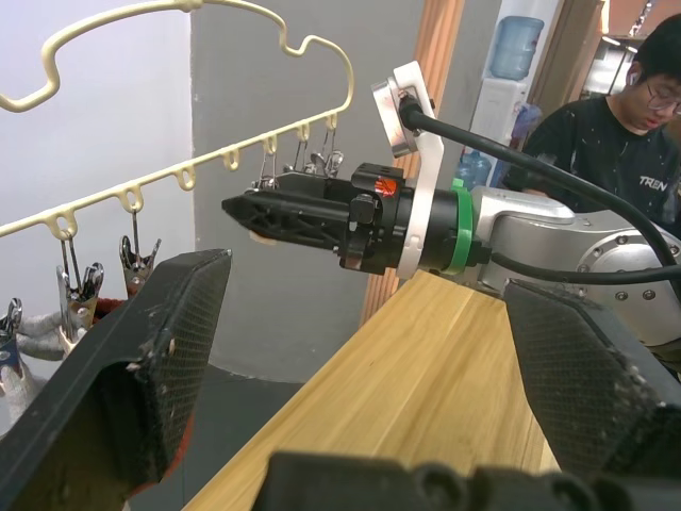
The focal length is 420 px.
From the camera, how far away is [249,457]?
353 mm

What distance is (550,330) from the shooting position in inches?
3.36

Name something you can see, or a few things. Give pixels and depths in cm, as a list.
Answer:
- person (618, 128): 95.4 cm

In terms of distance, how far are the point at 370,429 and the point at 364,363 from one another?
88 mm

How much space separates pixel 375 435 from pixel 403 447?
2.8 centimetres

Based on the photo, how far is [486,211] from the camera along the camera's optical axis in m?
0.225

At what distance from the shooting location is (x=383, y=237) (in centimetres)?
22.5

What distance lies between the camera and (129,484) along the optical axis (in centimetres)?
6.9

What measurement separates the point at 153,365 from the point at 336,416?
367 mm

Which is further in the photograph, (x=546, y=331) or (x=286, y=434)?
(x=286, y=434)

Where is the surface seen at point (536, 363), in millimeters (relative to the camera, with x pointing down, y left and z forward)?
(23, -43, 90)

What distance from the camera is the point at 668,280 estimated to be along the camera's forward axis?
19.4cm

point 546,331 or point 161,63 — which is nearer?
point 546,331

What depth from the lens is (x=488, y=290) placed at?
246 mm

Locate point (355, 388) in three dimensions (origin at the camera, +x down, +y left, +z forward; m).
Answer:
(0.135, -0.017, 0.434)

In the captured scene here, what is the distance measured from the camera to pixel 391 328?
1.734 feet

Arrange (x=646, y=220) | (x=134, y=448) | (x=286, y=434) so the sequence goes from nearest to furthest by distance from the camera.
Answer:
(x=134, y=448) → (x=646, y=220) → (x=286, y=434)

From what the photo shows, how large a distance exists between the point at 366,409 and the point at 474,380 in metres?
0.132
